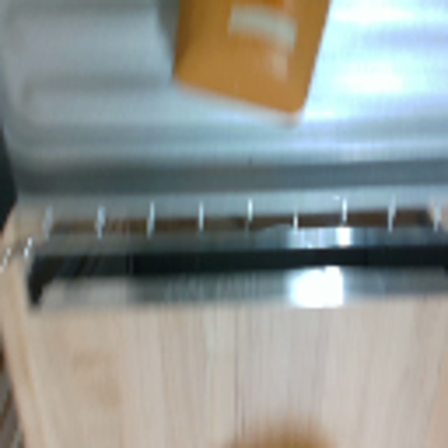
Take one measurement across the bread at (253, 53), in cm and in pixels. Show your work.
Physical size ≈ 4.4 cm
Endpoints: (178, 48), (314, 58)
Size in the image = √((314 - 178)² + (58 - 48)²) = 136 px
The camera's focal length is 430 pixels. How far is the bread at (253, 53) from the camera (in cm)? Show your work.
Depth = focal length · physical size / size in the image = 430 · 4.4 / 136 = 13.9 cm
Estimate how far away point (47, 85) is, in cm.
17.4
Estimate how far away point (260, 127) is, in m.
0.179
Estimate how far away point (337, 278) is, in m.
0.266
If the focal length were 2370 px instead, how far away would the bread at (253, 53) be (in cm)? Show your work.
Depth = focal length · physical size / size in the image = 2370 · 4.4 / 136 = 76.7 cm
